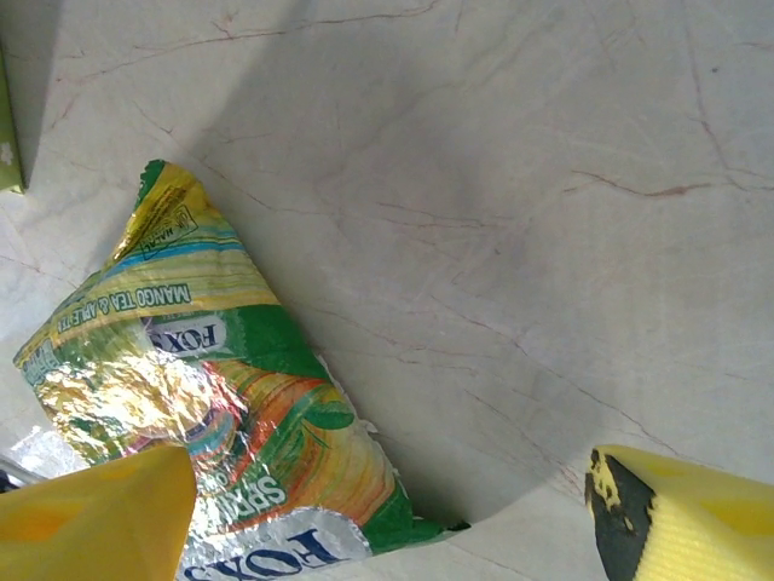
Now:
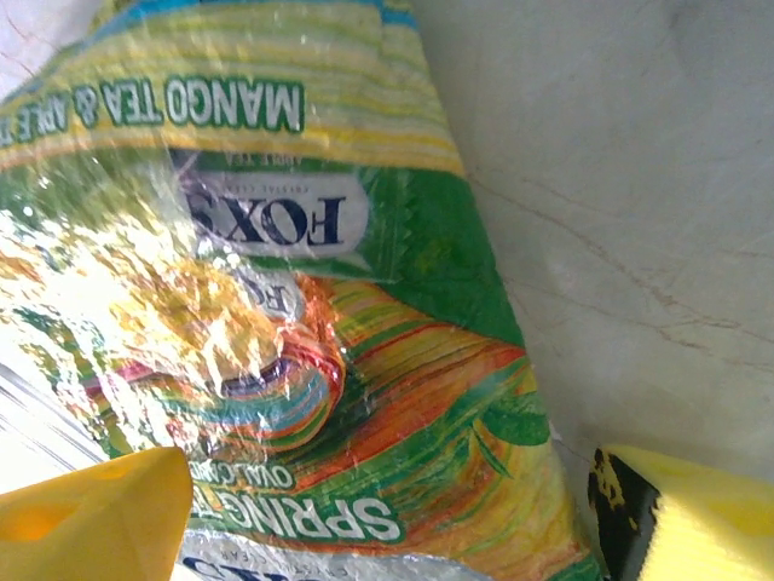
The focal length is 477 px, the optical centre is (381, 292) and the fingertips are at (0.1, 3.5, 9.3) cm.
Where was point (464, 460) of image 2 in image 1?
[302, 442]
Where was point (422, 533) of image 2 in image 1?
[296, 492]
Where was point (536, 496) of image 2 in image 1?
[348, 457]
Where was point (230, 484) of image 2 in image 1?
[199, 496]
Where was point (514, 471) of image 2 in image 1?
[330, 444]
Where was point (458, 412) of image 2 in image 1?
[292, 416]
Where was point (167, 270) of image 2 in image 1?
[148, 374]
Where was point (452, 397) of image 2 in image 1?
[285, 408]
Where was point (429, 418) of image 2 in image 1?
[278, 421]
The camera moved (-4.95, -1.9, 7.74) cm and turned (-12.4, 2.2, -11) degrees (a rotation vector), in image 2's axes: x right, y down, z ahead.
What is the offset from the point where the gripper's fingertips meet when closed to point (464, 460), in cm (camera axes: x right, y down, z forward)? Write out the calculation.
Match in image 1: (302, 442)
Lens distortion: small
Corrected for the turn = (302, 442) rotated by (12.4, -2.2, 11) degrees = (270, 317)
Shift in x = 270 - 464 = -194 px
Pixels from centre = 270 - 381 = -111 px
Depth = (focal length * move right - pixels from centre * move ahead) / shift = (477 * (-4.95) - (-111) * 7.74) / (-194) = (-2361.15 - (-859.14)) / (-194) = -1502.01 / (-194) = 7.7 cm
Right of the camera = (x - centre x) * depth / focal length = (464 - 381) * 7.7 / 477 = 1.3 cm
Down from the camera = (y - centre y) * depth / focal length = (460 - 292) * 7.7 / 477 = 2.7 cm
Offset = (right, down, depth) - fingertips = (1.3, 2.7, 7.7) - (0.1, 3.5, 9.3) = (1.2, -0.8, -1.6) cm
Between the fingers? maybe
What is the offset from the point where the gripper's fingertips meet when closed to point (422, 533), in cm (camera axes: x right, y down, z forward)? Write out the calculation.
Match in image 1: (296, 492)
Lens distortion: small
Corrected for the turn = (296, 492) rotated by (12.4, -2.2, 11) degrees = (257, 361)
Shift in y = 361 - 533 = -172 px
Pixels from centre = 361 - 292 = 69 px
Depth = (focal length * move down - pixels from centre * move ahead) / shift = (477 * (-1.9) - 69 * 7.74) / (-172) = (-906.3 - 534.06) / (-172) = -1440.36 / (-172) = 8.4 cm
Right of the camera = (x - centre x) * depth / focal length = (422 - 381) * 8.4 / 477 = 0.7 cm
Down from the camera = (y - centre y) * depth / focal length = (533 - 292) * 8.4 / 477 = 4.2 cm
Offset = (right, down, depth) - fingertips = (0.7, 4.2, 8.4) - (0.1, 3.5, 9.3) = (0.6, 0.7, -0.9) cm
Between the fingers? yes
